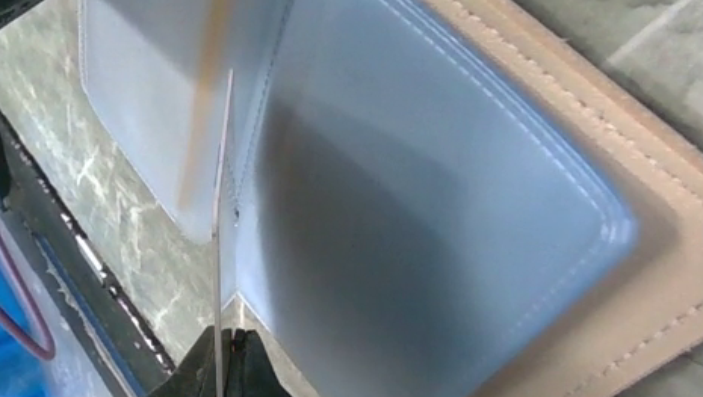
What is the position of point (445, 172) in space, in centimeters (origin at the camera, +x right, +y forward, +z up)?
(1.3, 9.9, 0.4)

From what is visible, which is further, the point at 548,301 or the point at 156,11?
the point at 156,11

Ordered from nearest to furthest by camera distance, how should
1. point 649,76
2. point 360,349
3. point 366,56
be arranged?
1. point 649,76
2. point 366,56
3. point 360,349

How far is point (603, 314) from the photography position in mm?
90

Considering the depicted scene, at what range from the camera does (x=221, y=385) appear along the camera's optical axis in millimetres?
101

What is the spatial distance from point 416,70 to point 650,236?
0.038 m

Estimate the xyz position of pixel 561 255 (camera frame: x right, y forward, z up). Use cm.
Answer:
(2.6, 8.8, -0.8)

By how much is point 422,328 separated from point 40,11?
19.4cm

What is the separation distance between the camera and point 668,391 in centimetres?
9.1

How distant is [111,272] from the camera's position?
0.945 feet

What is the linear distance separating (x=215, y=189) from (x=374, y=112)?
5.2cm

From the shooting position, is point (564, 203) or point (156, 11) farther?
point (156, 11)

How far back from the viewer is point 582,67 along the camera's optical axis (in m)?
0.081

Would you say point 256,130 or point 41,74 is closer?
point 256,130

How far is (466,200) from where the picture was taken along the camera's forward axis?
0.098m

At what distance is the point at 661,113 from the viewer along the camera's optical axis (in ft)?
0.263

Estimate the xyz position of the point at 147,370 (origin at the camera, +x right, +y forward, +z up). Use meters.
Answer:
(-0.098, 0.299, -0.082)

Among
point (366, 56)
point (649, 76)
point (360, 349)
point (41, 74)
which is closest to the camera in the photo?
point (649, 76)

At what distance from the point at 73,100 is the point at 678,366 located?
0.722 feet

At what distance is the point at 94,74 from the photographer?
0.580 ft

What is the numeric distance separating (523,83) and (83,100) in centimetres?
18.7

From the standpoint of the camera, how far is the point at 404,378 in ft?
0.404
